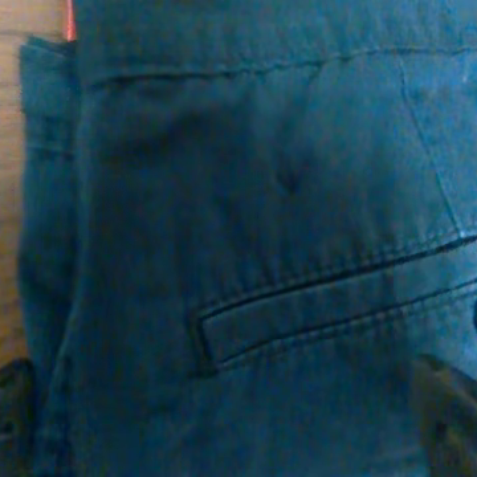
The lateral offset of the navy cloth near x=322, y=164 from the gripper fingertips is 0.03 meters right.
In the pointing direction, the distance still to close between the jaws and the navy cloth is 0.06 meters.
